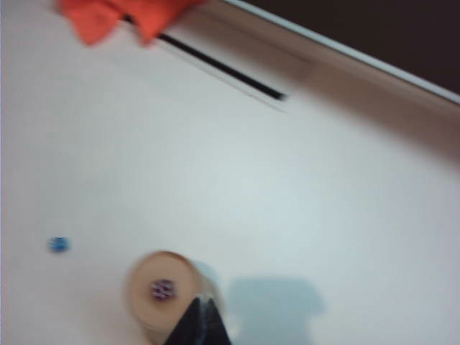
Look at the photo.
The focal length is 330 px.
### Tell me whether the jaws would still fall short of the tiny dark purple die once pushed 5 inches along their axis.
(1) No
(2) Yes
1

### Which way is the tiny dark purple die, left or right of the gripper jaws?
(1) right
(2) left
2

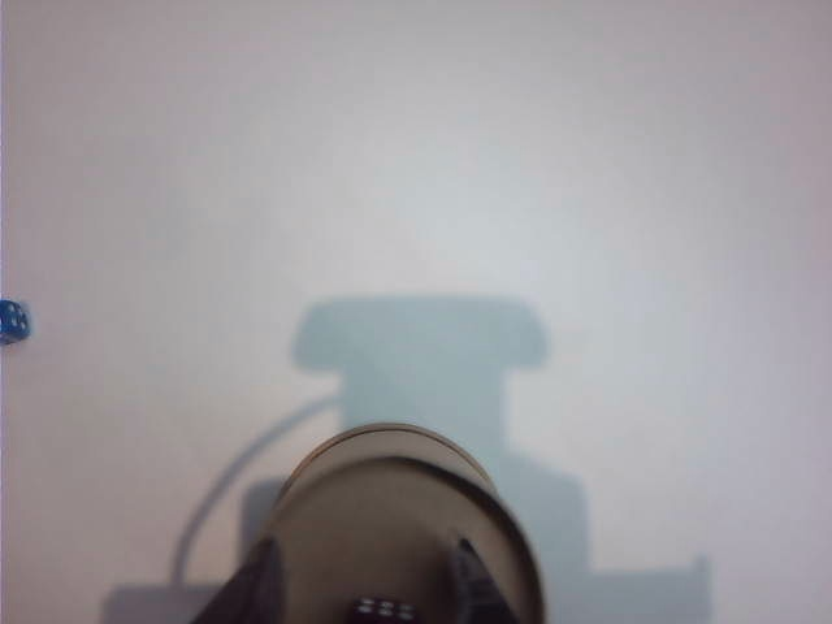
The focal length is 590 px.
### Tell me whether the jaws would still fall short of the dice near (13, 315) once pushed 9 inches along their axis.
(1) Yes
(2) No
2

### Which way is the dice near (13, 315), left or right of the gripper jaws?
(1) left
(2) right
1

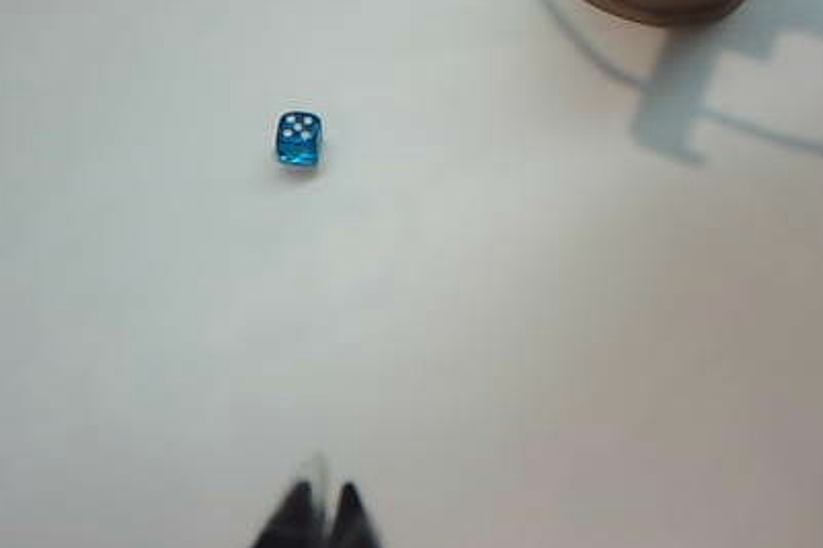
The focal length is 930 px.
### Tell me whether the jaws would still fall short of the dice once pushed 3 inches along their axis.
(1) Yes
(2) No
1

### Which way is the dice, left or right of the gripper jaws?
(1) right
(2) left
2

